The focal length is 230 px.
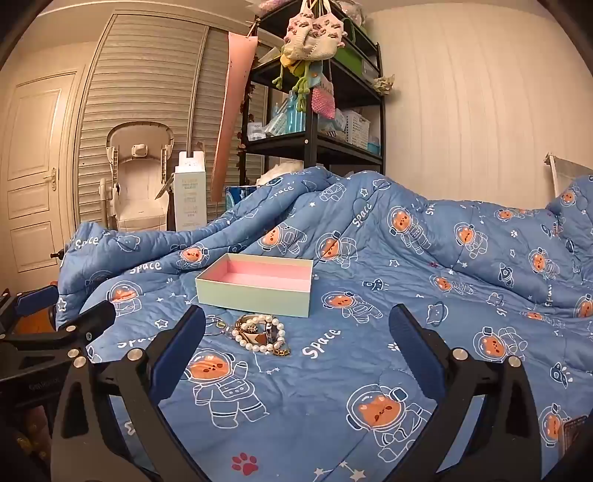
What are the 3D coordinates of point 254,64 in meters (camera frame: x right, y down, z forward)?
(-0.233, -0.977, 0.987)

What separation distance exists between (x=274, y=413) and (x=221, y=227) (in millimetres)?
509

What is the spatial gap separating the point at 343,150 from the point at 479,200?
0.87m

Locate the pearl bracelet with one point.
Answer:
(259, 333)

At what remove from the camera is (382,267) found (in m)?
0.52

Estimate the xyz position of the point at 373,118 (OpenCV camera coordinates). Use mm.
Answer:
(540, -844, 1370)

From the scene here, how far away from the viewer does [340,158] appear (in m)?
1.28

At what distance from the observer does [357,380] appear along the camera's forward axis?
0.722 ft

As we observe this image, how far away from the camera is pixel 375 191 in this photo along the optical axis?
564 mm

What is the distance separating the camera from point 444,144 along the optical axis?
3.587 feet

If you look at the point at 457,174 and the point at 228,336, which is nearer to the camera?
the point at 228,336

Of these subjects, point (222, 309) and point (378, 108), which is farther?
point (378, 108)

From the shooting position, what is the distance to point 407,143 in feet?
4.15

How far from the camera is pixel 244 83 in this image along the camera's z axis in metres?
0.95

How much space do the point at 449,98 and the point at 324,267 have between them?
1.37 metres

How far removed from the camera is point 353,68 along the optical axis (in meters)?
1.00

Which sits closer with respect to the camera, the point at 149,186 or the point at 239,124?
the point at 239,124

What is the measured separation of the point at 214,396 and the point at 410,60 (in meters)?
1.88
